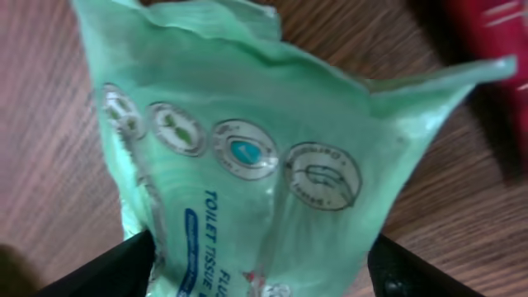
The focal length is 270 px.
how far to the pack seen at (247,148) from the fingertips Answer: 4.4 centimetres.
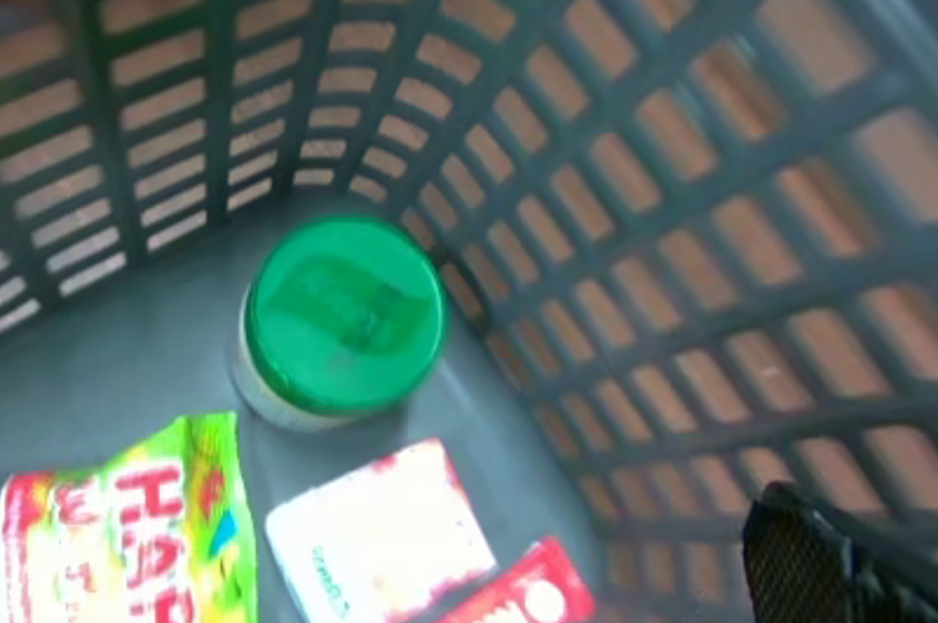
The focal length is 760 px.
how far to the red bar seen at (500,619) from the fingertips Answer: 24.1 centimetres.
